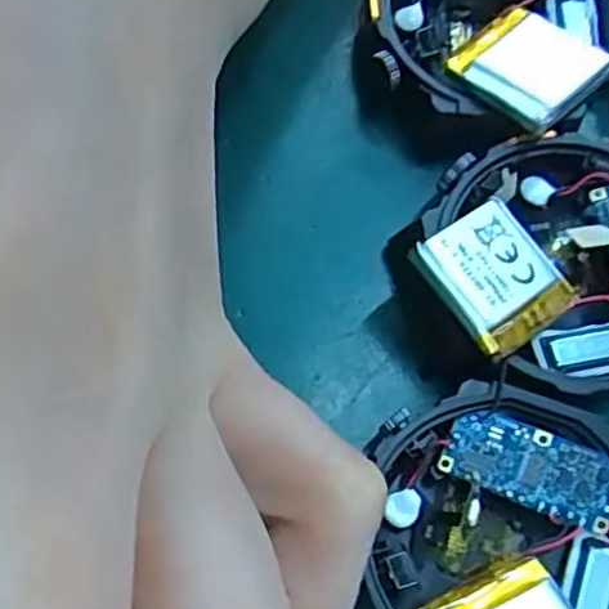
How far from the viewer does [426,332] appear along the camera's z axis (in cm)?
14.5

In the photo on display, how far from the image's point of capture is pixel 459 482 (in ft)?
0.430

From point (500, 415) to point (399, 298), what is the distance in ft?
0.097

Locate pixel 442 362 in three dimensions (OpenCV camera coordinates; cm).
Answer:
(2.3, 1.1, 14.1)

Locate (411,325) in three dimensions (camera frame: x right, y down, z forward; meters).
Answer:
(0.019, 0.005, 0.148)

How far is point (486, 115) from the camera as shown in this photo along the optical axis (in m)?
0.155

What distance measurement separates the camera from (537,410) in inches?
5.24

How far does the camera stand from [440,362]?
141mm

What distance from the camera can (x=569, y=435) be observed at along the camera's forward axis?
132 mm

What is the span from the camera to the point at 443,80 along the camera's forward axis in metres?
0.158

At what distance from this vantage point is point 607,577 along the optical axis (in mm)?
128

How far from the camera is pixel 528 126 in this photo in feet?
0.504

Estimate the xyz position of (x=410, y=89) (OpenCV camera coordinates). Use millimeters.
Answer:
(18, -39, 160)
